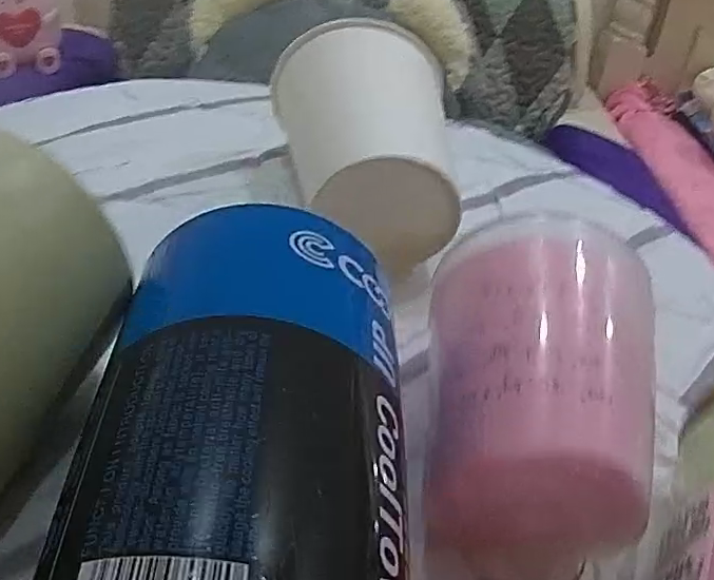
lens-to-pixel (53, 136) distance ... 0.270 m
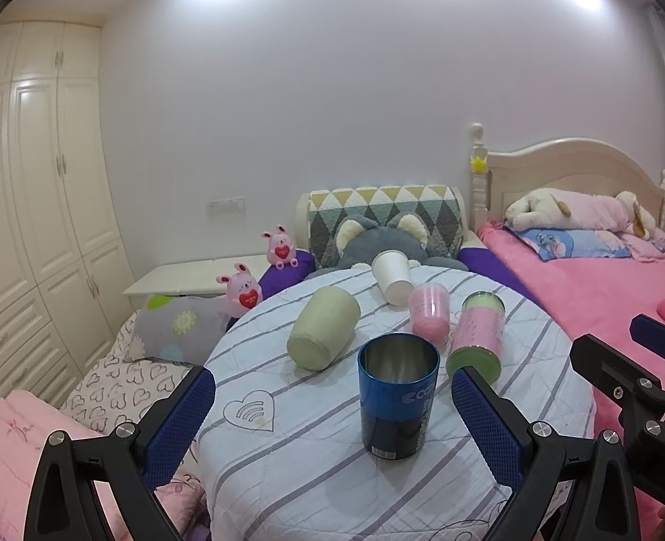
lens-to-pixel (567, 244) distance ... 0.872 m
